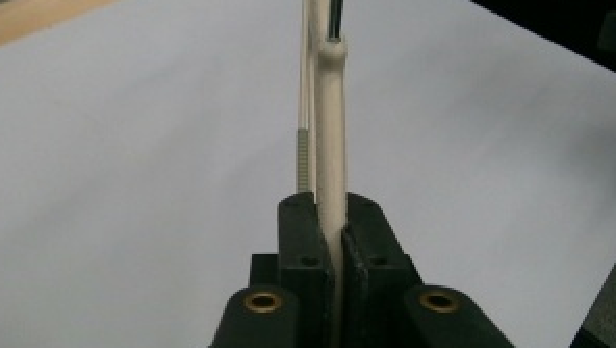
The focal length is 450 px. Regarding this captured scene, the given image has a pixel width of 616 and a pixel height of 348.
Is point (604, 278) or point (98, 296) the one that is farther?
point (604, 278)

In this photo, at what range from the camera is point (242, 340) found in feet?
0.197

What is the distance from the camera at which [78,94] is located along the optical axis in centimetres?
36.8

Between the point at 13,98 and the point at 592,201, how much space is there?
477 millimetres

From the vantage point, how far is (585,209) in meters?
0.371

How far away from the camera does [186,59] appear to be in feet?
1.364

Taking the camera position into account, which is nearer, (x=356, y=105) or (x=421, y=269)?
(x=421, y=269)

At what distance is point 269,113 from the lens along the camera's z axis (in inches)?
15.24

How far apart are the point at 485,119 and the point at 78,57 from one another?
1.220 ft

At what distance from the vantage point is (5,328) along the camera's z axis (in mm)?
241

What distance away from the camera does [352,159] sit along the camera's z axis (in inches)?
14.47

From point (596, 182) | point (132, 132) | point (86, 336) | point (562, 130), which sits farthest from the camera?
point (562, 130)

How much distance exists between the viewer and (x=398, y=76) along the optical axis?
1.464 ft

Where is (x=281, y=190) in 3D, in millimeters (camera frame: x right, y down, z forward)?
(-20, 13, 336)

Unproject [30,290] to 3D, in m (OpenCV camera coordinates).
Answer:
(-0.169, 0.071, 0.258)

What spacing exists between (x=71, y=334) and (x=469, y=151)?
12.97 inches

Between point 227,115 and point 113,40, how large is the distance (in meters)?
0.143

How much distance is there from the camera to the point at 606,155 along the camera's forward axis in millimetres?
416

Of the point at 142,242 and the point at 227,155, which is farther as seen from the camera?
the point at 227,155

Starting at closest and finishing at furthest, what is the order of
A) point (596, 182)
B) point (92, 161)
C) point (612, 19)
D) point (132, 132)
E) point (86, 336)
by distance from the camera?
1. point (86, 336)
2. point (612, 19)
3. point (92, 161)
4. point (132, 132)
5. point (596, 182)

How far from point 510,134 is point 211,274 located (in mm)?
292

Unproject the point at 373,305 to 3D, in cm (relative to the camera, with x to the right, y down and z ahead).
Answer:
(1.1, 2.2, 7.5)

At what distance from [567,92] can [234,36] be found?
33.4 centimetres
